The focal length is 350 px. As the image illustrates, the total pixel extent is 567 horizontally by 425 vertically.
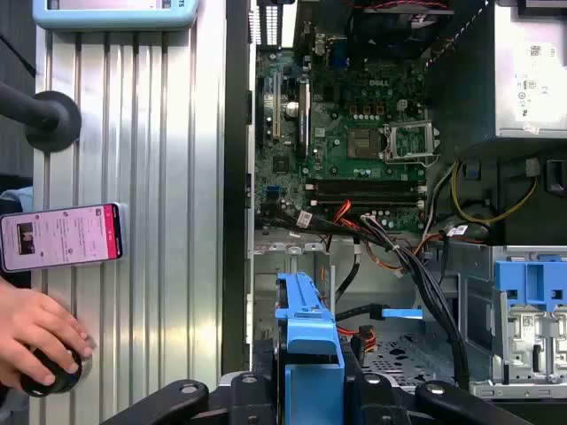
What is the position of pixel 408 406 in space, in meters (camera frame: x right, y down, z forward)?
(0.038, 0.057, 0.104)

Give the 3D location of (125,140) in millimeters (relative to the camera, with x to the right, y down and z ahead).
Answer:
(-214, -104, 478)

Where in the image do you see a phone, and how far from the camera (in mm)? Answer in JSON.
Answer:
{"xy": [63, 238], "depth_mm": 466}

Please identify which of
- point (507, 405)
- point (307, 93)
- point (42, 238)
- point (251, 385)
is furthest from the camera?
point (42, 238)

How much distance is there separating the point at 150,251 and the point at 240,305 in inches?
8.84

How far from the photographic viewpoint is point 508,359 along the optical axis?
0.967ft

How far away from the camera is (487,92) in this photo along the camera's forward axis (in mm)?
352

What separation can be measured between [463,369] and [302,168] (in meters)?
0.292

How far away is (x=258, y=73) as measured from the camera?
471 mm

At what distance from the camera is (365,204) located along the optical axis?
18.28 inches

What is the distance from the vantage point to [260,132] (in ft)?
1.531

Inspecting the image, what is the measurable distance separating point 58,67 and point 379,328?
574 mm

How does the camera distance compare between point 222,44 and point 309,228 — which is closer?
point 309,228

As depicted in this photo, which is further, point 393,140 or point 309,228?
point 393,140

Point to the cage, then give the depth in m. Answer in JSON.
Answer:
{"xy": [266, 297], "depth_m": 0.478}

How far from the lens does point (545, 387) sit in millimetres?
322

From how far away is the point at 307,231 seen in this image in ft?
1.331

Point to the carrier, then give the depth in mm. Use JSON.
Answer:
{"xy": [311, 341], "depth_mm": 123}

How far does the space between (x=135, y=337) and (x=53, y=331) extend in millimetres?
97

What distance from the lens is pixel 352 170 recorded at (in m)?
0.472
